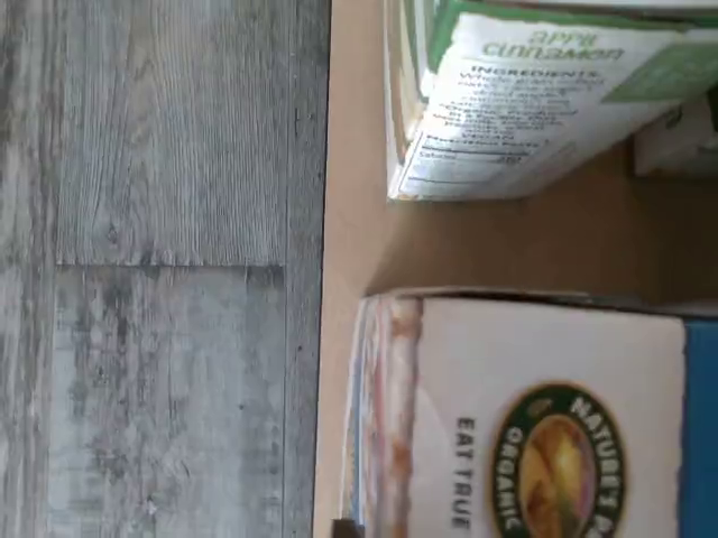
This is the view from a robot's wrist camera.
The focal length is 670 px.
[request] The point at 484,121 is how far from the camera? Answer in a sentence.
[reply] From the viewpoint of this photo, the point at 484,121 is 16.9 centimetres away.
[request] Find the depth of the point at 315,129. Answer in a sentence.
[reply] In camera coordinates, the point at 315,129 has a depth of 39.5 centimetres.
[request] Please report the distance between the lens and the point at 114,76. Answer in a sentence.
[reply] In this image, the depth of the point at 114,76 is roughly 39.8 centimetres.
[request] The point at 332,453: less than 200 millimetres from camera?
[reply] No.
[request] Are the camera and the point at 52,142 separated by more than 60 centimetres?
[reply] No.
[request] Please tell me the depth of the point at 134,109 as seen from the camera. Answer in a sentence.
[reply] The z-distance from the camera to the point at 134,109 is 39.7 centimetres.
